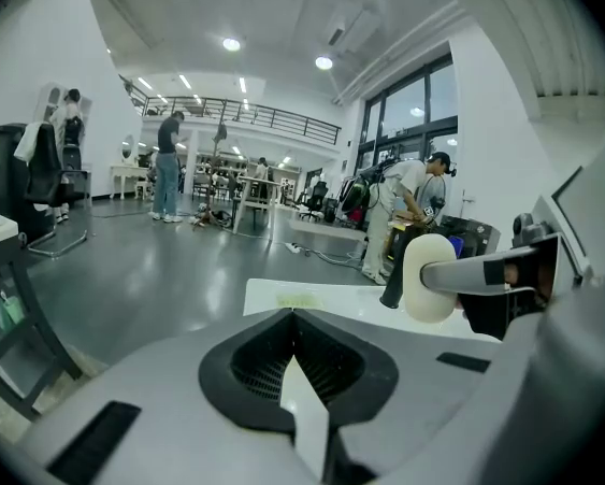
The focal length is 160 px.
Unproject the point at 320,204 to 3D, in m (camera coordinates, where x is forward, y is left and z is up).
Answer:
(4.740, -0.550, 1.117)

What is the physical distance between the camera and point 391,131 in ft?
11.061

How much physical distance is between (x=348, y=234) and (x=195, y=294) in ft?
11.002

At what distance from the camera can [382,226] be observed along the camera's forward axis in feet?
4.992

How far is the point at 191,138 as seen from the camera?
13.440 ft

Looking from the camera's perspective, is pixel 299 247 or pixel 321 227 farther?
pixel 321 227

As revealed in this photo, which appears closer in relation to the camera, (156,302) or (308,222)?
(156,302)

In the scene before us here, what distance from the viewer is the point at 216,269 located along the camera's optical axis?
122.7 cm

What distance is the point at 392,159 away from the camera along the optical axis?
1355mm

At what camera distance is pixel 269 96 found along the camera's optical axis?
4604 mm

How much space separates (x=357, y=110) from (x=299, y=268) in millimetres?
5886

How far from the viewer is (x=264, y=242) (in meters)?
2.063

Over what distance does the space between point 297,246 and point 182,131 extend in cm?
597.2

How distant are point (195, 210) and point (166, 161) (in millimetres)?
1368

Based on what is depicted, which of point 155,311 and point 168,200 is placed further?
point 168,200

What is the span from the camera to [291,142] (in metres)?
5.210

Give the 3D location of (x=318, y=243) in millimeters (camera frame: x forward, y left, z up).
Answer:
(2588, -257, -19)

